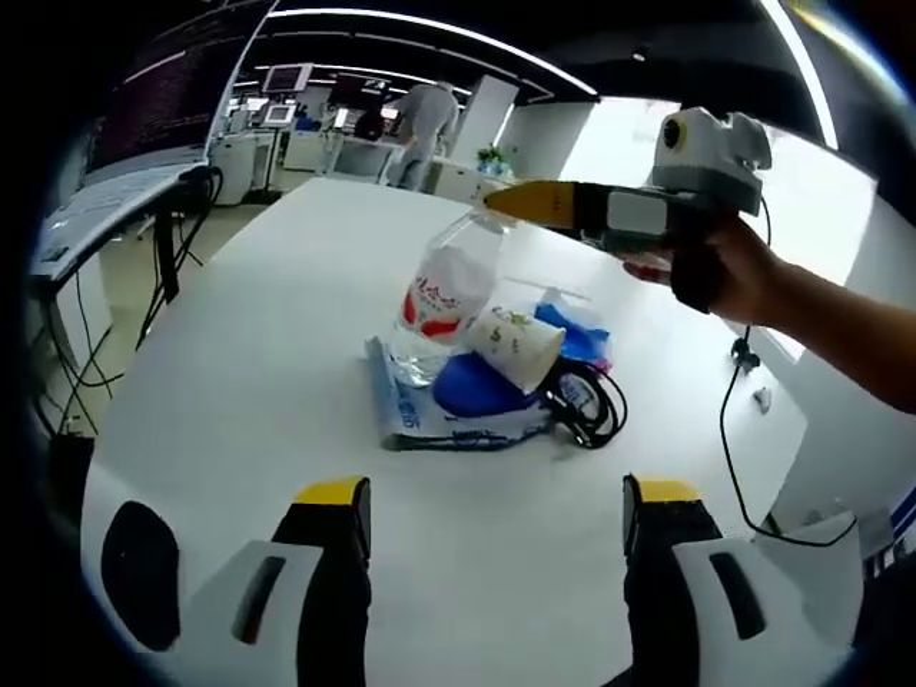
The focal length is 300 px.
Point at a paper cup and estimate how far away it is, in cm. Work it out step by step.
Pixel: (520, 344)
Edges: (494, 368), (535, 319)
Apparent size = sqrt((535 - 494)**2 + (368 - 319)**2) = 64 px
Actual size ~ 5.9 cm
Depth = focal length * actual size / apparent size = 300 * 5.9 / 64 = 27.7 cm
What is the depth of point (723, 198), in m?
0.122
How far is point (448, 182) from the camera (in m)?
2.809
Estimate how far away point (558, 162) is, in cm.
398.9
